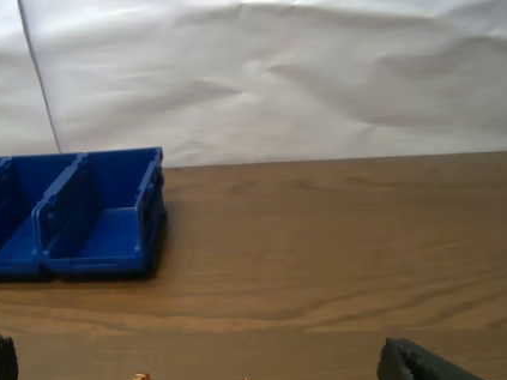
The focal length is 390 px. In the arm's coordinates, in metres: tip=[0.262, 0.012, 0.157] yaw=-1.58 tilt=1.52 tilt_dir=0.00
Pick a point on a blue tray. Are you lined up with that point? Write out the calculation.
Blue tray: pixel (42, 215)
Where the gripper would land, going straight down: below the image
Offset right in the image ≈ -0.161 m
Offset up in the image ≈ 0.240 m
Image right, in the arm's axes = (cos(yaw), sin(yaw)) = (cos(-1.58), sin(-1.58)) = (-0.009, -1.000)
Image up, in the arm's axes = (-sin(yaw), cos(yaw)) = (1.000, -0.009)
Move = offset right × image right + offset up × image up = -0.161 × (-0.009, -1.000) + 0.240 × (1.000, -0.009) = (0.241, 0.159) m
Goal = tip + move = (0.262, 0.012) + (0.241, 0.159) = (0.503, 0.171) m
Distance to move = √(0.241² + 0.159²) = 0.289 m
Lined up (within 0.02 m)? 0.289 ≥ 0.02, so no
